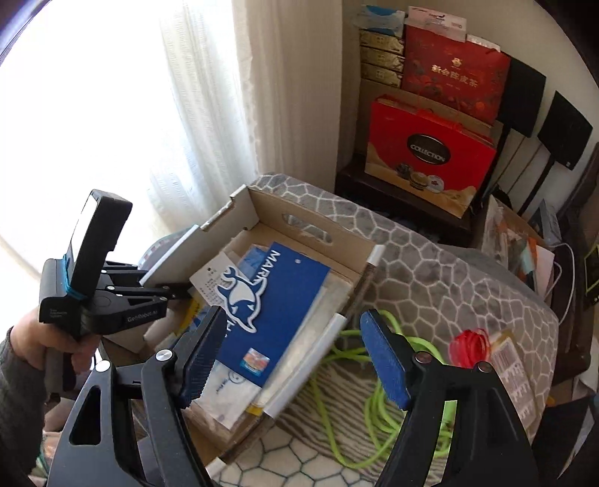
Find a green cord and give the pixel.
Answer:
[369, 417]

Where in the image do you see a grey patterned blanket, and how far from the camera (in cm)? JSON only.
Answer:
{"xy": [442, 277], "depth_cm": 24.2}

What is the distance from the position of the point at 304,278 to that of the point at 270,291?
0.121 feet

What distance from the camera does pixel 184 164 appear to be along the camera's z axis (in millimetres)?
405

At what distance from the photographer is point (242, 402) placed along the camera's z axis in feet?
0.544

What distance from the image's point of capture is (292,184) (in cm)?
35.5

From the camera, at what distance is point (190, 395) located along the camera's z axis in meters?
0.060

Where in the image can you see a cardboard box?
(311, 225)

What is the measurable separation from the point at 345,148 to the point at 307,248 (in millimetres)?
503

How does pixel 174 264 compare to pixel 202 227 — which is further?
pixel 202 227

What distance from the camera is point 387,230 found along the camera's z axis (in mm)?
288

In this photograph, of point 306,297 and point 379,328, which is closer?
point 379,328

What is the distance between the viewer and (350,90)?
508mm

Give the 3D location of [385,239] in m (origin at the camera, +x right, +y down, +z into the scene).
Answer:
(0.117, -0.011, 0.281)

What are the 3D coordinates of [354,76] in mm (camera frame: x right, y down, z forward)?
(162, -464, 480)

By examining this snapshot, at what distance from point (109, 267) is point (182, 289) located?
89mm

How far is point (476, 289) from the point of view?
22.7cm

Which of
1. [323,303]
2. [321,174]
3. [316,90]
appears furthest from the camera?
[321,174]

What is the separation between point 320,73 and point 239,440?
548mm

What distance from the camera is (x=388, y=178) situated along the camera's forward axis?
1.982ft
